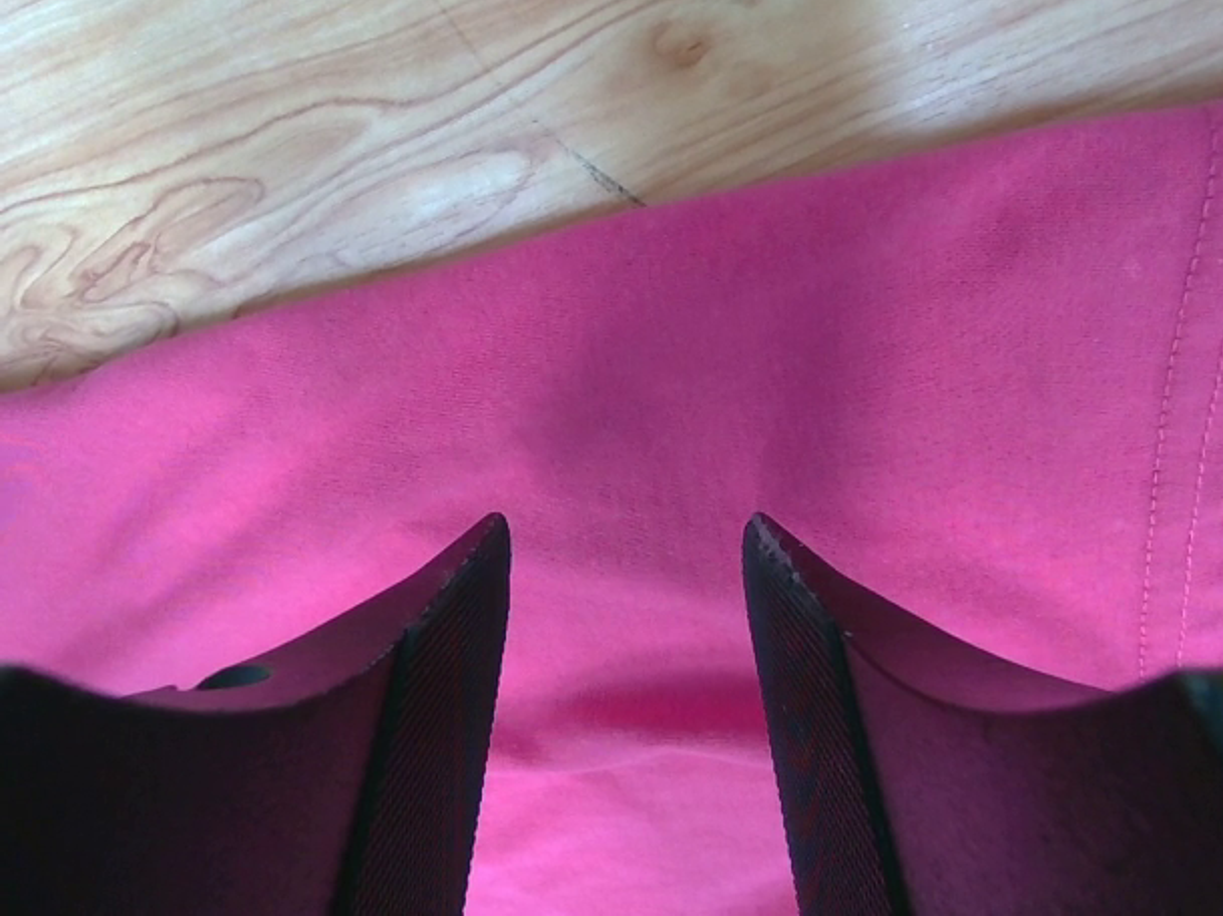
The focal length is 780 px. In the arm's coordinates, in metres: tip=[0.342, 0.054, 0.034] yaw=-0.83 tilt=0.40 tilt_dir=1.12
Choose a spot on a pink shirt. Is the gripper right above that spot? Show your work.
Pink shirt: at (904, 356)
Spot straight below the gripper: (640, 492)
Offset right in the image ≈ 0.048 m
Offset up in the image ≈ 0.035 m
Image right, in the arm's axes = (cos(yaw), sin(yaw)) = (cos(-0.83), sin(-0.83)) = (0.675, -0.738)
Image up, in the arm's axes = (-sin(yaw), cos(yaw)) = (0.738, 0.675)
Move = offset right × image right + offset up × image up = 0.048 × (0.675, -0.738) + 0.035 × (0.738, 0.675) = (0.058, -0.012) m
Target = tip + move = (0.342, 0.054) + (0.058, -0.012) = (0.400, 0.042) m
Distance to move = √(0.058² + (-0.012)²) = 0.059 m
Lined up (within 0.02 m)? 0.059 ≥ 0.02, so no
